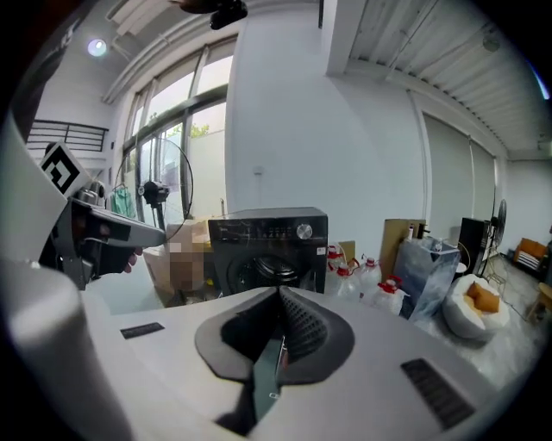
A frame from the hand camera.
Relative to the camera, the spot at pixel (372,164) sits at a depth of 1.1 m.
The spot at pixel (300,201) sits 1.3 m from the camera.
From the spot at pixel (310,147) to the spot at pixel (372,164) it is 0.7 m.
